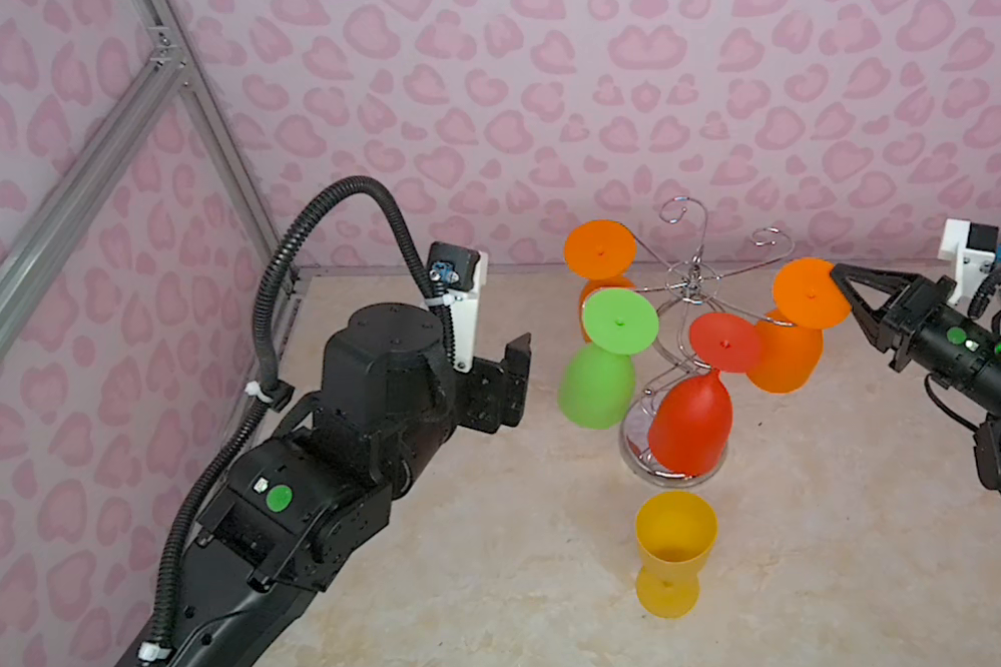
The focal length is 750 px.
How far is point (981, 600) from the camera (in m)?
0.89
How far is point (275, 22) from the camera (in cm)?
94.2
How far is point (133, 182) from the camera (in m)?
0.90
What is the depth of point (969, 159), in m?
1.11
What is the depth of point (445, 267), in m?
0.52
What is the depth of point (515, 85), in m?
1.02
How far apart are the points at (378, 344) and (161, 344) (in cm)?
67.0
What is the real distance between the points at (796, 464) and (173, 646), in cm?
77.4
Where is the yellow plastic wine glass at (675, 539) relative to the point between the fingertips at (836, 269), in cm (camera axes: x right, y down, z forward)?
-14.1, 29.5, 13.2
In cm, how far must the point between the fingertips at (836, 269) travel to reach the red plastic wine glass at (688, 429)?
21.6
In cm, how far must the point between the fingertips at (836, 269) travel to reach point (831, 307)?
4.1
